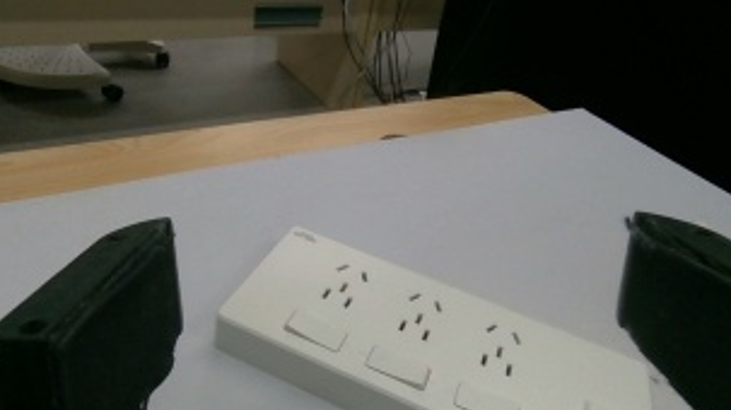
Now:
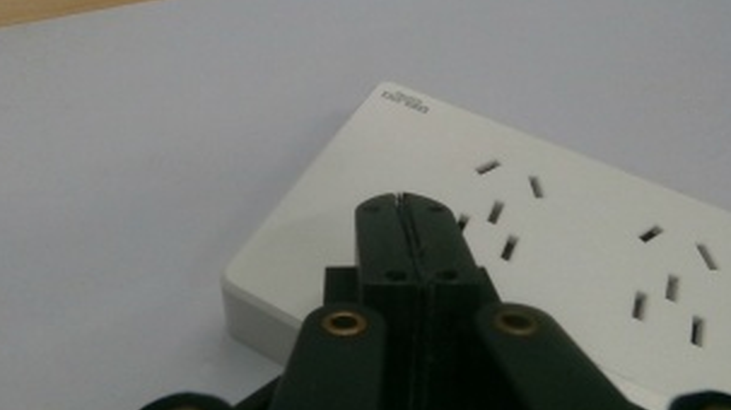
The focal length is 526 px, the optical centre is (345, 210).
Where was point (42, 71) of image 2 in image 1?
[102, 217]
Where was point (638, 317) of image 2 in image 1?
[401, 330]
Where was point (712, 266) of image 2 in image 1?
[439, 310]
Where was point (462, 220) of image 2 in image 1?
[327, 291]
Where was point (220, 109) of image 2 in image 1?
[206, 240]
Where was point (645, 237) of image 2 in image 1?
[412, 298]
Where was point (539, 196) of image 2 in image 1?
[365, 281]
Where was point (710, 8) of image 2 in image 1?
[491, 182]
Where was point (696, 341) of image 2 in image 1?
[424, 339]
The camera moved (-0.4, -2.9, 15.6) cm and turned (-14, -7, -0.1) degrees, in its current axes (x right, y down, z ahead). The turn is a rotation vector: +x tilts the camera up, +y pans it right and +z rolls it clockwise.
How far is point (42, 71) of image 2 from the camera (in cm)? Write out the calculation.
Match in image 1: (102, 217)
Lens distortion: small
Corrected for the turn = (102, 217) rotated by (14, 7, 0.1) degrees = (171, 89)
Parallax in x = 171 - 42 = 129 px
Pixels from centre = 171 - 345 = -174 px
Depth = (focal length × move right - pixels from centre × move ahead) / parallax = (526 × (-0.4) - (-174) × 15.6) / 129 = (-210.4 - (-2714.4)) / 129 = 2504 / 129 = 19.4 cm
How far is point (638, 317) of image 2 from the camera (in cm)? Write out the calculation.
Match in image 1: (401, 330)
Lens distortion: small
Corrected for the turn = (401, 330) rotated by (14, 7, 0.1) degrees = (465, 201)
Parallax in x = 465 - 638 = -173 px
Pixels from centre = 465 - 345 = 120 px
Depth = (focal length × move right - pixels from centre × move ahead) / parallax = (526 × (-0.4) - 120 × 15.6) / (-173) = (-210.4 - 1872) / (-173) = -2082.4 / (-173) = 12.0 cm
